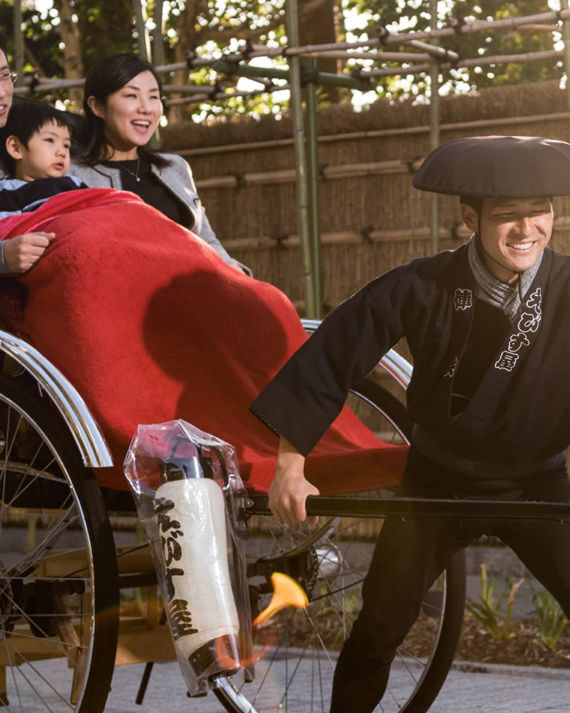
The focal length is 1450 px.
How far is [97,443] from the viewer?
3306mm

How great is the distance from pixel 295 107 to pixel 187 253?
2.69 meters

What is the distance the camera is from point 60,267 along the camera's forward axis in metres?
3.55

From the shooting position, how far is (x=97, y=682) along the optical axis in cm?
324

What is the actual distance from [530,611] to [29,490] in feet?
11.1

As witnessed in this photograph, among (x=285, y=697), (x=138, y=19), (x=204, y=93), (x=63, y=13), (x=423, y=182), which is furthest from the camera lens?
(x=63, y=13)

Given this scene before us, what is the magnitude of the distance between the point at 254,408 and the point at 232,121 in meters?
5.34

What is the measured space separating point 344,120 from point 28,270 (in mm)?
4444

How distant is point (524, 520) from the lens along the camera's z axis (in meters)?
3.21

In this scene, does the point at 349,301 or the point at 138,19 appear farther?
the point at 138,19

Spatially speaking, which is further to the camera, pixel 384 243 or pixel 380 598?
pixel 384 243

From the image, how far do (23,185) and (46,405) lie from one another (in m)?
0.75

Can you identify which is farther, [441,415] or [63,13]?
[63,13]

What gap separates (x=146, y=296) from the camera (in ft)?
11.8

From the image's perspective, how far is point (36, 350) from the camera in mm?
3532

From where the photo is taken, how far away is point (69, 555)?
158 inches

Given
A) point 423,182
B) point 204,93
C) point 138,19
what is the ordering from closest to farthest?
point 423,182 < point 138,19 < point 204,93

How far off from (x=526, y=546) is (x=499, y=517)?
0.43m

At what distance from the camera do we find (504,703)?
482 cm

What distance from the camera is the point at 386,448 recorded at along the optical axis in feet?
11.6

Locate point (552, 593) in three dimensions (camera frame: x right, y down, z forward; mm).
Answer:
(593, 526, 3222)

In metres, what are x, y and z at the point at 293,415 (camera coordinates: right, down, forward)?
(0.02, 0.13, 3.20)

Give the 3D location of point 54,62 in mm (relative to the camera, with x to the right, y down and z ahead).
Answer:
(-2206, -2811, 13907)
